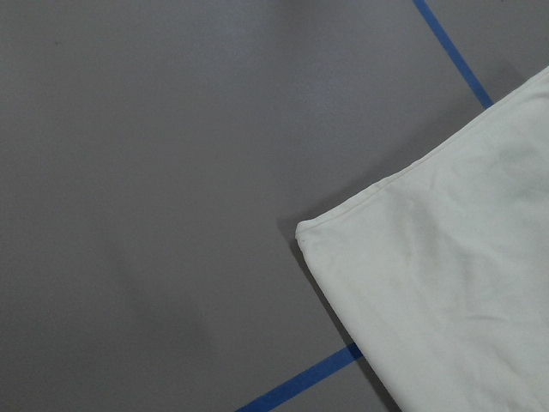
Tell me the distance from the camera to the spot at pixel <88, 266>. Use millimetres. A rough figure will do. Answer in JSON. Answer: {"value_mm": 251}
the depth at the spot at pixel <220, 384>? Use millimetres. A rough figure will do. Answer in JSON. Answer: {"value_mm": 243}
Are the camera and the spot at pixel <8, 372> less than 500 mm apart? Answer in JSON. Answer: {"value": true}
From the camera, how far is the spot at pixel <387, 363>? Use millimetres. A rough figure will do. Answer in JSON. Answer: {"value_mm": 253}
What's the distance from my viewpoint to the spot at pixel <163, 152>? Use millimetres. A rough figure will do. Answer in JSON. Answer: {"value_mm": 275}
